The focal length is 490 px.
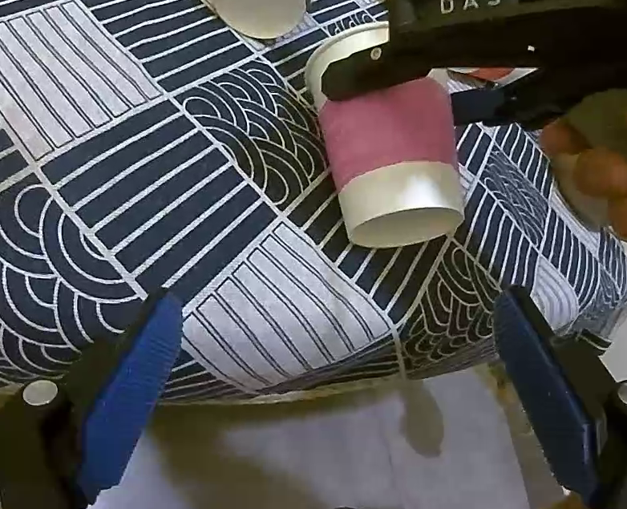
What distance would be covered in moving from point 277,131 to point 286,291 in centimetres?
8.6

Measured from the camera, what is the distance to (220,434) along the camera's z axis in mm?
578

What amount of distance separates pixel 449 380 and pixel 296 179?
27.52 inches

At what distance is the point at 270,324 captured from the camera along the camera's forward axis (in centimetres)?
19.6

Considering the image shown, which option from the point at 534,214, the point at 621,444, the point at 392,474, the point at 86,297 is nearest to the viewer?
the point at 621,444

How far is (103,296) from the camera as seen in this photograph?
0.524ft

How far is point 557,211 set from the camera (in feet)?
1.297

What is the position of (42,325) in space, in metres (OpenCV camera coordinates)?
(-0.090, 0.027, 0.146)

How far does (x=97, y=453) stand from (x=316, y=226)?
16.4 centimetres

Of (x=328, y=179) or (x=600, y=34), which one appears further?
(x=328, y=179)

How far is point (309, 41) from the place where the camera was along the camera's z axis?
0.297 meters

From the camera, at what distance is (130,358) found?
0.096 m

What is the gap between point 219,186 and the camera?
8.11 inches

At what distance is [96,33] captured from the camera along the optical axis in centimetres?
20.1

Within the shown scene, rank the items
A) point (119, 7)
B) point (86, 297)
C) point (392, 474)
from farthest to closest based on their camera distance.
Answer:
point (392, 474) > point (119, 7) > point (86, 297)

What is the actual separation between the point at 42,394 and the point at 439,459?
78.0cm

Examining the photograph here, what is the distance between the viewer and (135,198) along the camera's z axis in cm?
18.1

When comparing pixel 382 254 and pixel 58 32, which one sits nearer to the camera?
pixel 58 32

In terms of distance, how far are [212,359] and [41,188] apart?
0.297 feet

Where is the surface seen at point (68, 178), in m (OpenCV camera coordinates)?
(-0.091, -0.025, 0.167)

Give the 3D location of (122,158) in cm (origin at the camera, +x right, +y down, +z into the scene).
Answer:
(-7.6, -3.6, 18.4)

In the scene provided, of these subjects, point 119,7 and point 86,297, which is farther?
point 119,7

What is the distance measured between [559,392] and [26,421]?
0.098 meters
